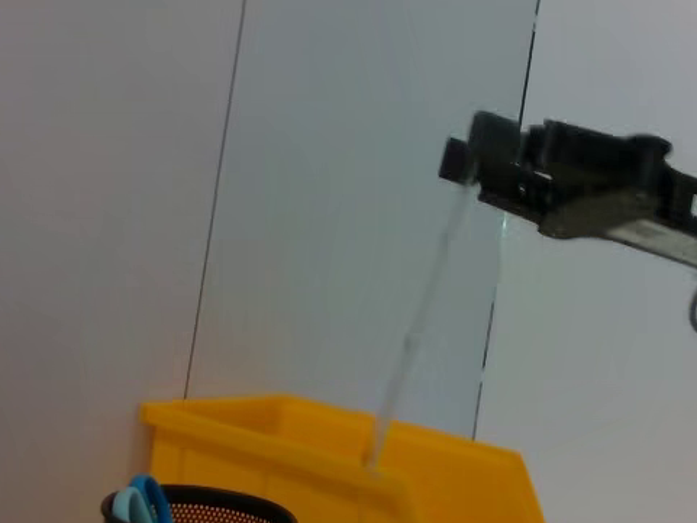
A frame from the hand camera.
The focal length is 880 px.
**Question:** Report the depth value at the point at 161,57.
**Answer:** It's roughly 0.508 m from the lens.

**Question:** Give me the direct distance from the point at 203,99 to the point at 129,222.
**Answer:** Somewhere around 0.092 m.

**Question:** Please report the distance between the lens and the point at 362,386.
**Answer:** Depth: 0.727 m.

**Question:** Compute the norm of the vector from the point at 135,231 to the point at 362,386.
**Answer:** approx 0.284 m

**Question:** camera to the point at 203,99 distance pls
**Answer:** Estimated at 0.540 m.

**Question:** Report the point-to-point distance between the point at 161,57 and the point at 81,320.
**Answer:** Close to 0.156 m.

